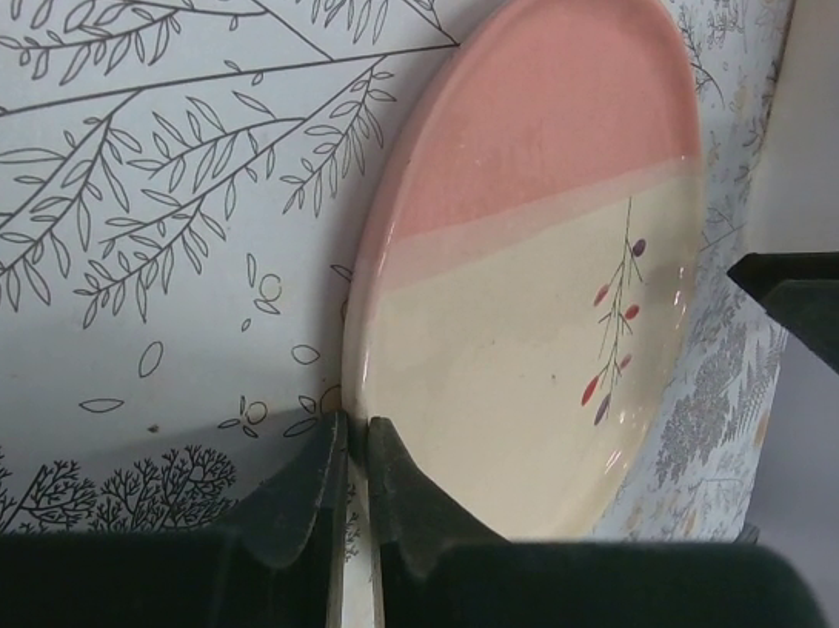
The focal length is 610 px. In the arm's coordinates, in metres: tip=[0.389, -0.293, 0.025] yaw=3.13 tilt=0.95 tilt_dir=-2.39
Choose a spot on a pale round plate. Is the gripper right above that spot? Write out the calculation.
Pale round plate: pixel (522, 290)
Going straight down, the gripper lands at: (352, 427)
Error right in the image ≈ 0.076 m
Error up in the image ≈ 0.025 m
Image right, in the arm's axes = (cos(yaw), sin(yaw)) = (cos(3.13), sin(3.13)) = (-1.000, 0.012)
Image up, in the arm's axes = (-sin(yaw), cos(yaw)) = (-0.012, -1.000)
Move = error right × image right + error up × image up = 0.076 × (-1.000, 0.012) + 0.025 × (-0.012, -1.000) = (-0.076, -0.024) m
Goal = tip + move = (0.389, -0.293) + (-0.076, -0.024) = (0.313, -0.317) m
Length of the move = √((-0.076)² + (-0.024)²) = 0.080 m
Lined up (within 0.02 m)? 0.080 ≥ 0.02, so no
